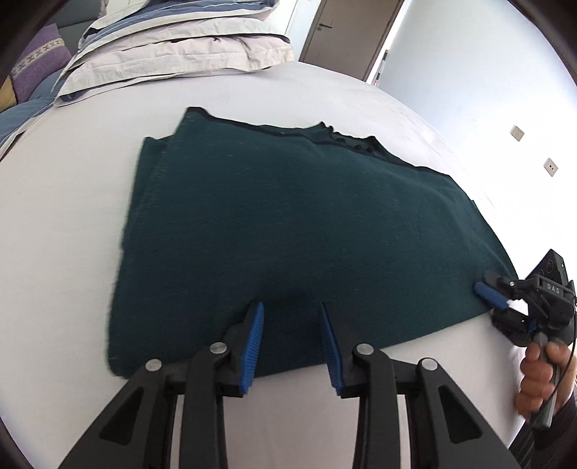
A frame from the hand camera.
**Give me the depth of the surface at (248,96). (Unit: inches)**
13.6in.

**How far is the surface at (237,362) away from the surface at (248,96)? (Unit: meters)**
0.433m.

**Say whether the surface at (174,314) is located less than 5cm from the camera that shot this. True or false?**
False.

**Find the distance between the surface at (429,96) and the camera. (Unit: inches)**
52.6in.

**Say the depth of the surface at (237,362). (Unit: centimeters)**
7.1cm.

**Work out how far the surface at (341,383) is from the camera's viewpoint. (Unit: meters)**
0.062m.

